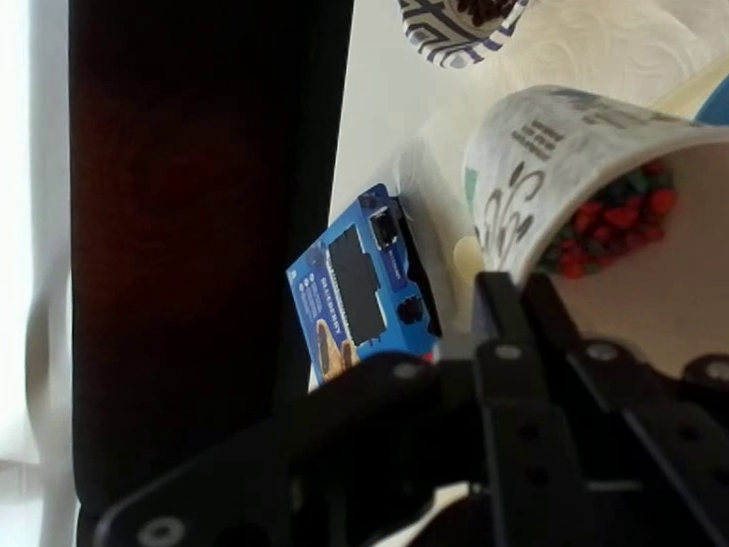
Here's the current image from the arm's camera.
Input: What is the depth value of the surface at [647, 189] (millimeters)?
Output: 241 mm
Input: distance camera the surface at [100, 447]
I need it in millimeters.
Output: 1303 mm
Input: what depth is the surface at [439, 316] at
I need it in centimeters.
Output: 54.3 cm
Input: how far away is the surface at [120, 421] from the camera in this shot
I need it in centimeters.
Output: 129.4 cm
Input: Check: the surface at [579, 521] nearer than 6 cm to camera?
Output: No
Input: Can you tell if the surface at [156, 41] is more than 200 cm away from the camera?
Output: No
